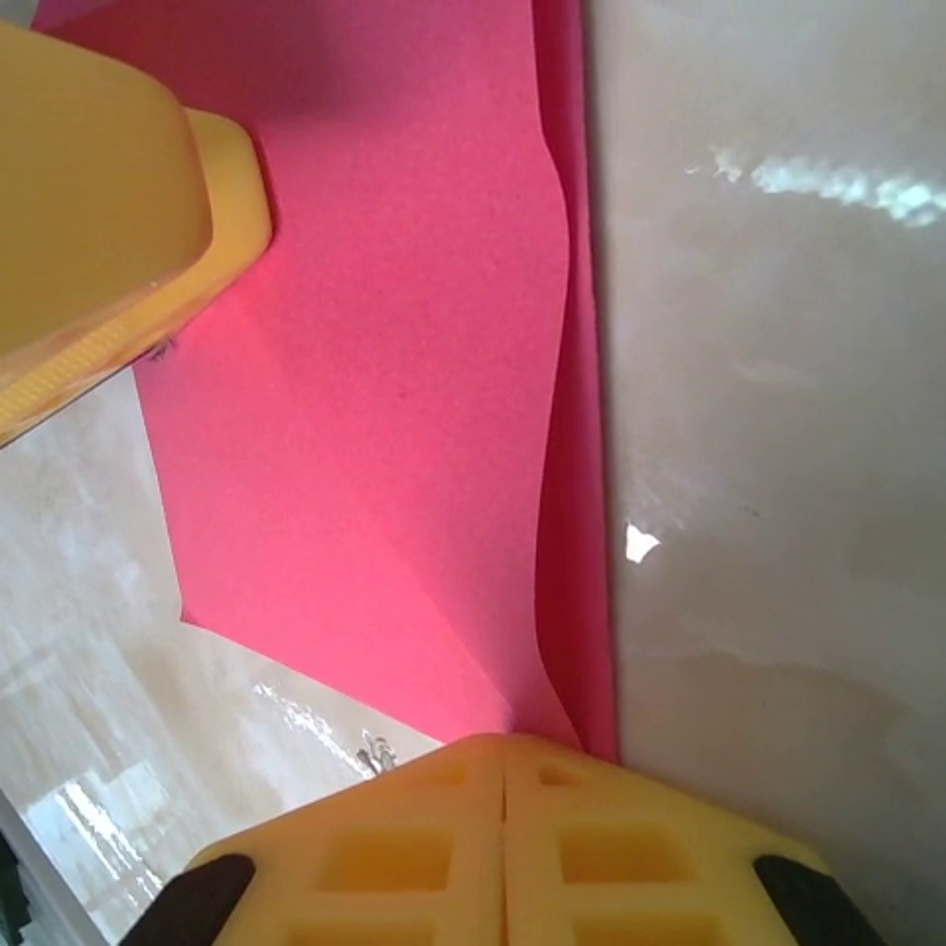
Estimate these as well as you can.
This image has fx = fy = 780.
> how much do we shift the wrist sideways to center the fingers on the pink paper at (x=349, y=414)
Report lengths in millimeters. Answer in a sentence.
Measured left/right from the fingertips, the pink paper at (x=349, y=414) sits 19 mm to the left.
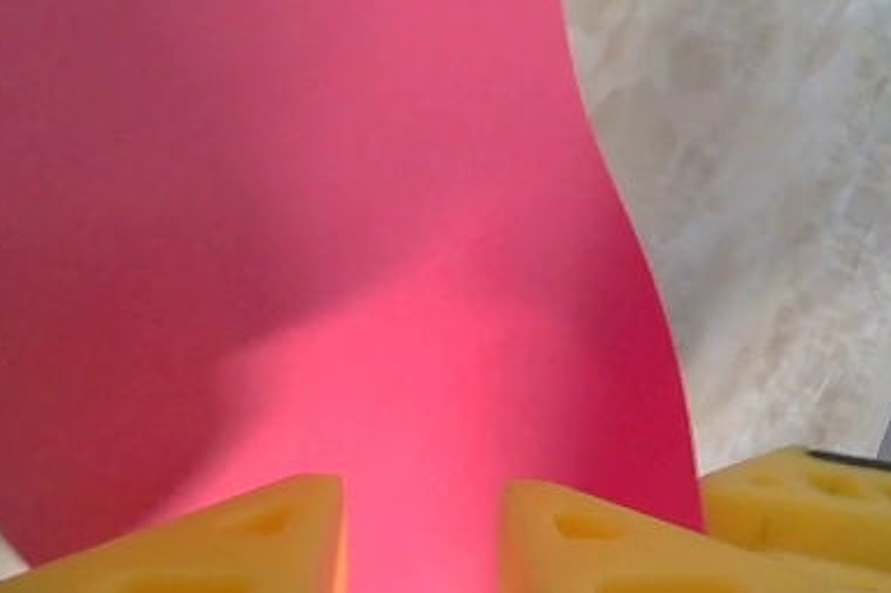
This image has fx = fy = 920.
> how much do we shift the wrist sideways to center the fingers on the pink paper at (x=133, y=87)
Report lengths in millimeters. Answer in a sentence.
Measured left/right from the fingertips, the pink paper at (x=133, y=87) sits 27 mm to the left.
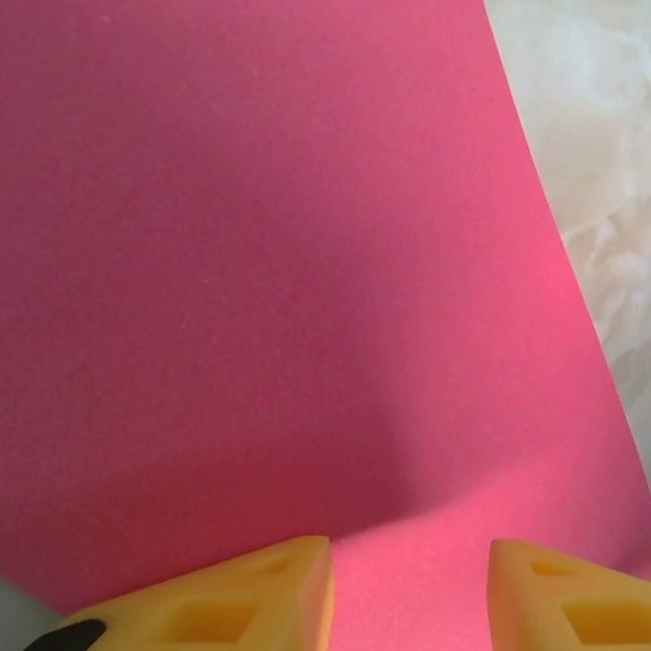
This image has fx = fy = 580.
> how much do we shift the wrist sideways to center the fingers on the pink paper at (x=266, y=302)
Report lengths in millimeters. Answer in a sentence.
Measured left/right from the fingertips, the pink paper at (x=266, y=302) sits 19 mm to the left.
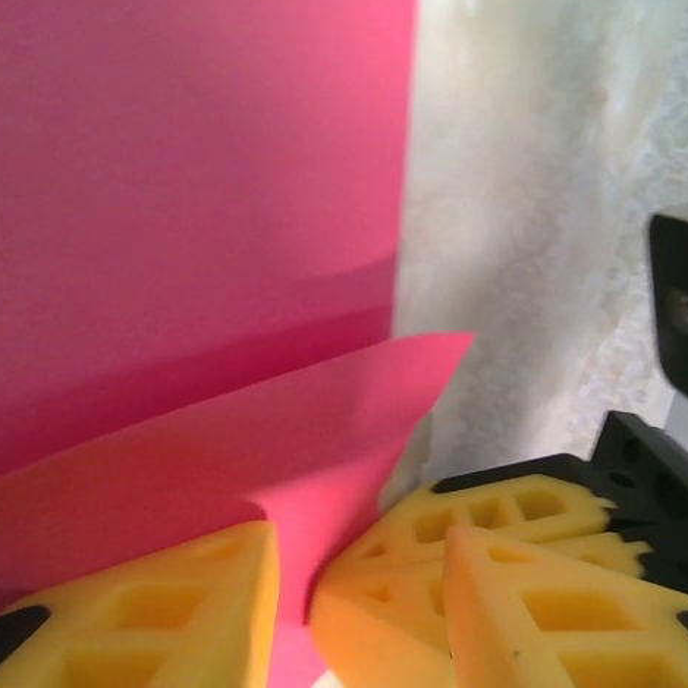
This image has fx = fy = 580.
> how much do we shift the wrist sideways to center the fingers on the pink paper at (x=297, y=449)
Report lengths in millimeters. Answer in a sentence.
Measured left/right from the fingertips, the pink paper at (x=297, y=449) sits 11 mm to the left.
